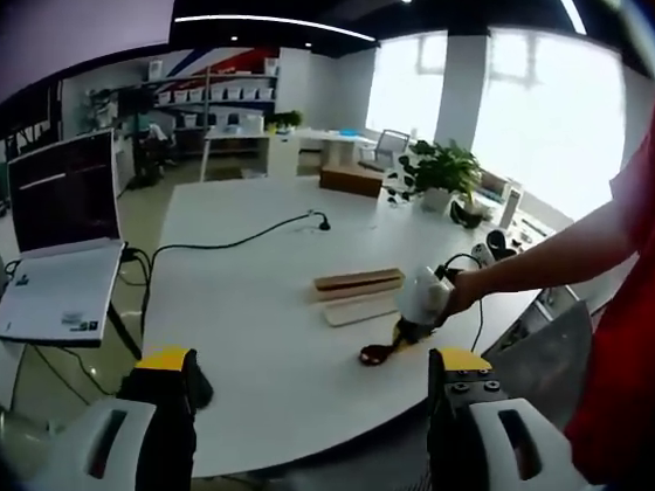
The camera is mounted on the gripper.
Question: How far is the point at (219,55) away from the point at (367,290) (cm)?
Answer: The distance is about 609.5 cm.

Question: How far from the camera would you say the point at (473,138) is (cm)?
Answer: Roughly 230.4 cm.

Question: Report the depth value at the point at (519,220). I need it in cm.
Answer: About 131.9 cm.

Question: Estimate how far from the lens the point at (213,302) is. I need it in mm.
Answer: 477 mm from the camera.

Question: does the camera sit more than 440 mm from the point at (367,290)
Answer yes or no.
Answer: Yes

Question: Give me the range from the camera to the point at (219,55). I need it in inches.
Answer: It's about 156.3 in away.

